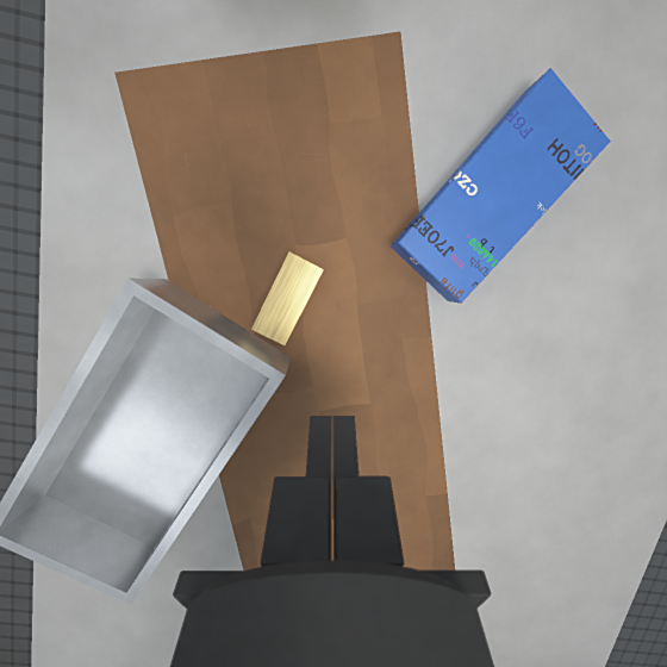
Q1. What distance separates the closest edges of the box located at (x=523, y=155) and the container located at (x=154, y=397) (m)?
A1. 0.120 m

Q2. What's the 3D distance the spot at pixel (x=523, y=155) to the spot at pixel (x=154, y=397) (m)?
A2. 0.327 m

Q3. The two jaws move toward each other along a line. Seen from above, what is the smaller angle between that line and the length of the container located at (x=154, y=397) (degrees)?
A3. 56°

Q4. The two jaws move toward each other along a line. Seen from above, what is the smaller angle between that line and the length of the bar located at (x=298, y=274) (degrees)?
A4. 62°

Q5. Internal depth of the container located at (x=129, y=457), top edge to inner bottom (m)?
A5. 0.039 m

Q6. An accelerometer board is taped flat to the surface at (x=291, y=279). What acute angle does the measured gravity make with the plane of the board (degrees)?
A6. 90°

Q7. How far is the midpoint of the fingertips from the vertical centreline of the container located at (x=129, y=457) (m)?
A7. 0.148 m

